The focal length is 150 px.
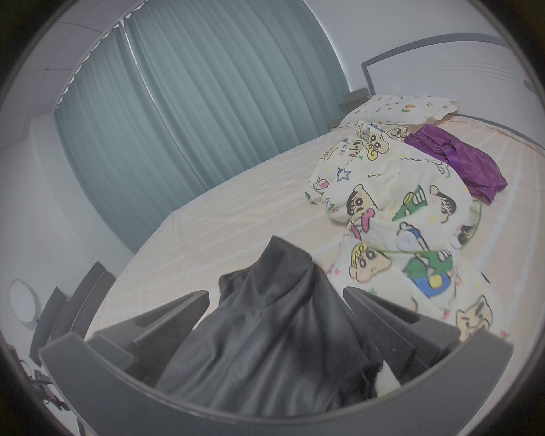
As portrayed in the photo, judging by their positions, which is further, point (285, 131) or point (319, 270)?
point (285, 131)

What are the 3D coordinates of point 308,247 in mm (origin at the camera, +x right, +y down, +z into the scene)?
(56, 44, 221)

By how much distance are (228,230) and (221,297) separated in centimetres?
21.6

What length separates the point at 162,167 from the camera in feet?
3.946

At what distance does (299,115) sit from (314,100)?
0.228 m

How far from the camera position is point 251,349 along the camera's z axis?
0.118 meters

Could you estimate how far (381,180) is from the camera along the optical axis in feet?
0.516

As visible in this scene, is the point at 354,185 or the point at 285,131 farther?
the point at 285,131

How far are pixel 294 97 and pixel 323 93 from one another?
0.321 m

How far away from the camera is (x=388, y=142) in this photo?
0.170 metres

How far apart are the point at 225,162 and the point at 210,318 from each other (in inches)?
52.57

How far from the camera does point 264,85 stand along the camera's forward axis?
984 millimetres

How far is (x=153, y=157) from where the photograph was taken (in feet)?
3.733

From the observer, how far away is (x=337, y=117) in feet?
4.039

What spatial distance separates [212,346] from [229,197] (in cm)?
56.7

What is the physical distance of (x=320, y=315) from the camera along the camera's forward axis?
118 millimetres

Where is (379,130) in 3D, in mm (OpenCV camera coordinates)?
(174, -142, 183)

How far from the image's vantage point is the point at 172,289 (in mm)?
276

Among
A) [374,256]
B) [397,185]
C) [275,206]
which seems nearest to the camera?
[374,256]

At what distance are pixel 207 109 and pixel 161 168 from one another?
0.711 metres

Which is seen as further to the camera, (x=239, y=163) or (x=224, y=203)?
(x=239, y=163)

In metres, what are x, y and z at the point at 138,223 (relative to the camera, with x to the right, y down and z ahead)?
(-1.681, 0.059, 1.461)

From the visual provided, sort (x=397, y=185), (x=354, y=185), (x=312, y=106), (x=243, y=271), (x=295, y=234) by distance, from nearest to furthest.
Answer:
(x=397, y=185)
(x=354, y=185)
(x=243, y=271)
(x=295, y=234)
(x=312, y=106)
